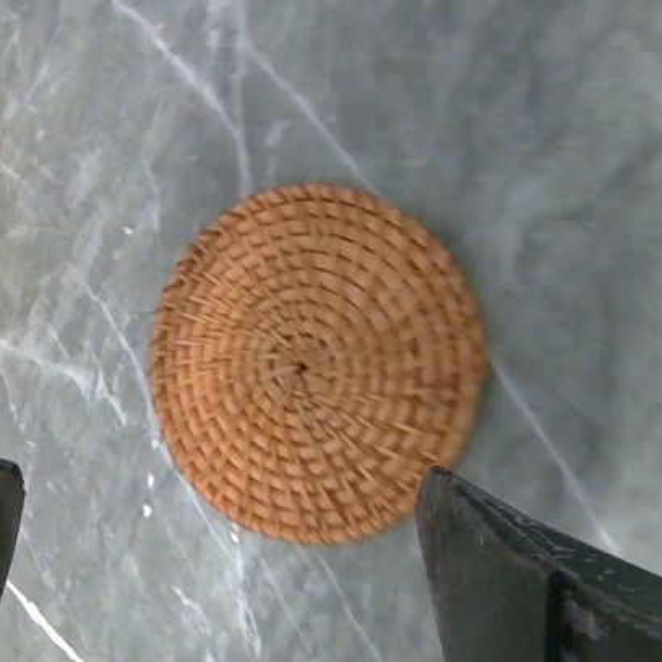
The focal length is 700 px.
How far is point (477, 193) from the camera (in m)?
0.19
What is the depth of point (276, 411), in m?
0.21
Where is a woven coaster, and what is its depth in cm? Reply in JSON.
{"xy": [318, 364], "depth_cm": 20.7}
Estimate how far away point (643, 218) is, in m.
0.17
